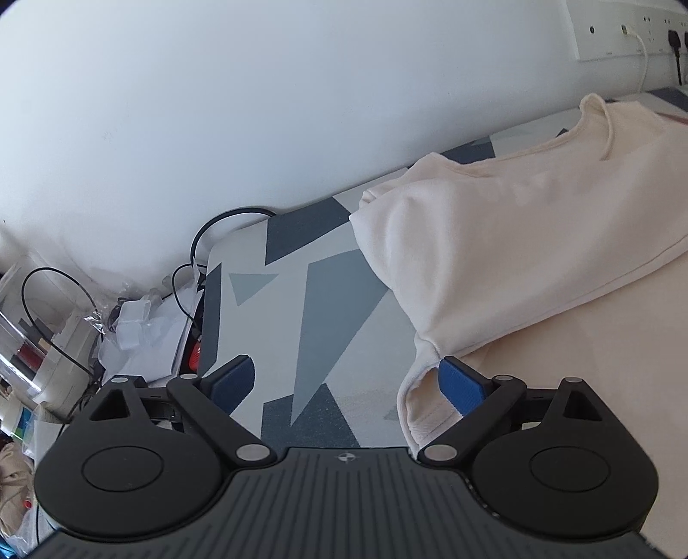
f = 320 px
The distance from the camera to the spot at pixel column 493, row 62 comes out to 28.6 centimeters.
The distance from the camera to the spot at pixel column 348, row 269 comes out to 28.7 centimeters.
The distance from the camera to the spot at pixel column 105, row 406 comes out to 6.9 centimeters.
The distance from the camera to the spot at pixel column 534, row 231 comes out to 19.7 centimeters.
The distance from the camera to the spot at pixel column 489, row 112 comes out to 32.9 centimeters.
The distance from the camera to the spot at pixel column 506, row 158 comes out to 27.9 centimeters.
